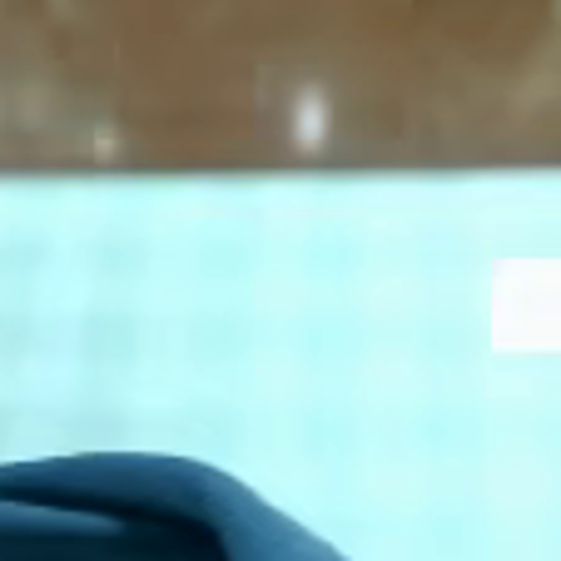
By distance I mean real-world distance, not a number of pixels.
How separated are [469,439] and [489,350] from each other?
7.0cm

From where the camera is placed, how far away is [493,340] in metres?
0.782

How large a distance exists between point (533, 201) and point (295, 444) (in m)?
0.268

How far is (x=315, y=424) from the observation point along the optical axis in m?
0.754

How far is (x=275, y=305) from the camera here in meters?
0.816

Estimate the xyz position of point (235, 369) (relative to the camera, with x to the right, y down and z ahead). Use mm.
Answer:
(-31, 62, 784)

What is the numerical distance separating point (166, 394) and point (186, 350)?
0.038m

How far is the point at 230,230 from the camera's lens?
85.9cm

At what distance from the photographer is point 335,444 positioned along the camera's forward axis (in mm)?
744

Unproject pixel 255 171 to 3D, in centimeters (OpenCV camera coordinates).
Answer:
(-1.9, -8.5, 89.2)

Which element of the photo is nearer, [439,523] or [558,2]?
[439,523]

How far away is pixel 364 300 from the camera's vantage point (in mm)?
813

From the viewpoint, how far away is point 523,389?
0.757 m

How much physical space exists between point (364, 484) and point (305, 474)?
0.039 metres

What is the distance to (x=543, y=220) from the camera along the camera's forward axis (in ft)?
2.769

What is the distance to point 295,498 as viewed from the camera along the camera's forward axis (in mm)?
718

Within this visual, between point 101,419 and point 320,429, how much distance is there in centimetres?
14.8

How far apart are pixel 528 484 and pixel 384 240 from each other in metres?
0.218

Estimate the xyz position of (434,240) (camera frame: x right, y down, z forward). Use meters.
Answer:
(0.113, -0.029, 0.841)
